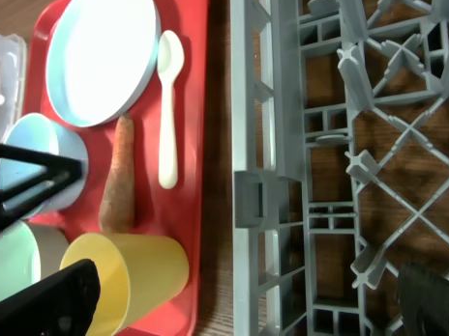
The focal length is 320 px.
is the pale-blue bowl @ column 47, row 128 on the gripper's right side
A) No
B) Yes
A) No
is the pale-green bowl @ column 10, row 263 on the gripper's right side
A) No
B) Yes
A) No
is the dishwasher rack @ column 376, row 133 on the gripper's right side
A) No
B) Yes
B) Yes
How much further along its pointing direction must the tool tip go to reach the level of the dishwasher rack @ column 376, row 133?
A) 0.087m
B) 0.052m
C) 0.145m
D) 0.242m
C) 0.145m
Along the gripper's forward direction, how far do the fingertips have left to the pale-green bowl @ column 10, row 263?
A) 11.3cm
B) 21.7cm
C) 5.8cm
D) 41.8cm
B) 21.7cm
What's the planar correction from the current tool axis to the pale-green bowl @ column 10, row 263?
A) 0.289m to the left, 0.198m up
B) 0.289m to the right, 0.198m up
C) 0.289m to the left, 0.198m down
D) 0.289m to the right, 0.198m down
C) 0.289m to the left, 0.198m down
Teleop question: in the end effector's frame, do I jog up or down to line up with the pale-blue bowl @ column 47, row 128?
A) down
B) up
A) down
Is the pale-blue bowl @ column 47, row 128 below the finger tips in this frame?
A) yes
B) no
B) no
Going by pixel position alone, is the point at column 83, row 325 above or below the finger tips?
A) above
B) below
B) below
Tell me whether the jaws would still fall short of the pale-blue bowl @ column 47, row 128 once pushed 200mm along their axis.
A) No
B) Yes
B) Yes
